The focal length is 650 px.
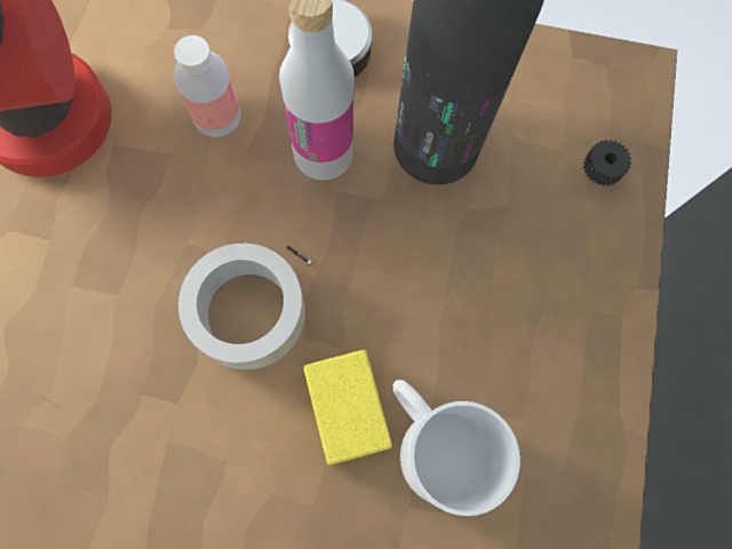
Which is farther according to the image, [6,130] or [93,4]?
[93,4]

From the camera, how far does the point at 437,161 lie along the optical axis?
23.64 inches

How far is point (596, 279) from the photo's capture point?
62.7cm

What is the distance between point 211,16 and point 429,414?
486 millimetres

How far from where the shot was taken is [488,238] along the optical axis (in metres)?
0.636

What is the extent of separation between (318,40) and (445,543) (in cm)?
42.4

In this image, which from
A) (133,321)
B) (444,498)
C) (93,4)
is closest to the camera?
(444,498)

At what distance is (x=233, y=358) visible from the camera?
0.550 metres

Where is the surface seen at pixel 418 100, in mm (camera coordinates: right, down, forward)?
(42, -141, 524)

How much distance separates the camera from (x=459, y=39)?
0.429 metres

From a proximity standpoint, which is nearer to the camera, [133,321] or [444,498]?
[444,498]

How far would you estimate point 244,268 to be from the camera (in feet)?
1.967

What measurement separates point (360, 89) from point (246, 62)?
125 millimetres

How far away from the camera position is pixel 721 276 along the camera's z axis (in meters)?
0.893

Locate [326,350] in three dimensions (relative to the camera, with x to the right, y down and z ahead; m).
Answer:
(-0.037, 0.071, 0.602)

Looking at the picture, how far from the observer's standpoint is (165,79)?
675mm

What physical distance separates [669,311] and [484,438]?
59.3 cm

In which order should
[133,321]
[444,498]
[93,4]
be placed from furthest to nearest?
[93,4], [133,321], [444,498]

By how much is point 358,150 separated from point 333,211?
0.071m

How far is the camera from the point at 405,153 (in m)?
0.622

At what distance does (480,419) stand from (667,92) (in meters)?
0.412

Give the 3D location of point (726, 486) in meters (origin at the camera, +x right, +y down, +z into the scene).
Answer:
(0.437, 0.257, 0.783)

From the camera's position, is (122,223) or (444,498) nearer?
(444,498)
